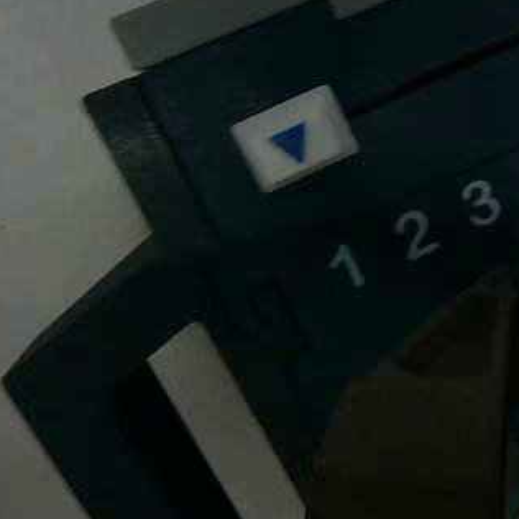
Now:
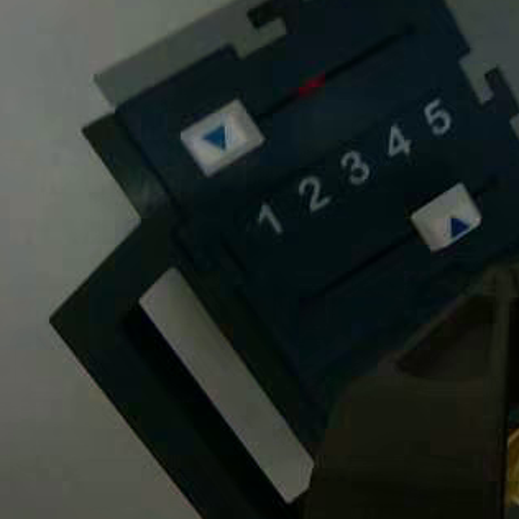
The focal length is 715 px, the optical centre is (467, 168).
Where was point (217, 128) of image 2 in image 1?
[293, 128]
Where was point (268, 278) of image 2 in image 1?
[334, 349]
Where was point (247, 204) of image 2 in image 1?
[318, 241]
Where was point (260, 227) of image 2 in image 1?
[331, 275]
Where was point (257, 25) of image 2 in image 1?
out of view
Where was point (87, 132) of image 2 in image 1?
[90, 102]
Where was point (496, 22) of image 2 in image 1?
out of view
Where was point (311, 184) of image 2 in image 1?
[414, 221]
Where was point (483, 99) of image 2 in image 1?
out of view
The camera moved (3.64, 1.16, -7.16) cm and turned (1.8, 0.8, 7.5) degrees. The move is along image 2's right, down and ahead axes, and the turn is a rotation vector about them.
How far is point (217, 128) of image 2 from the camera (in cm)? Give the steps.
In image 1: (293, 128)
Lens distortion: small
With the camera's turn undone = (293, 128) rotated by (-1.8, -0.8, -7.5) degrees = (280, 174)
Shift in x = 280 − 217 = 63 px
Pixels from centre = 280 − 467 = -187 px
Depth = (focal length × move right − pixels from centre × move ahead) / shift = (715 × 3.64 − (-187) × (-7.16)) / 63 = (2602.6 − 1338.92) / 63 = 1263.68 / 63 = 20.1 cm
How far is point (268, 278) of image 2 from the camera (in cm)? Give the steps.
In image 1: (334, 349)
Lens distortion: small
With the camera's turn undone = (334, 349) rotated by (-1.8, -0.8, -7.5) degrees = (349, 390)
Shift in y = 390 − 278 = 112 px
Pixels from centre = 390 − 168 = 222 px
Depth = (focal length × move down − pixels from centre × move ahead) / shift = (715 × 1.16 − 222 × (-7.16)) / 112 = (829.4 − (-1589.52)) / 112 = 2418.92 / 112 = 21.6 cm
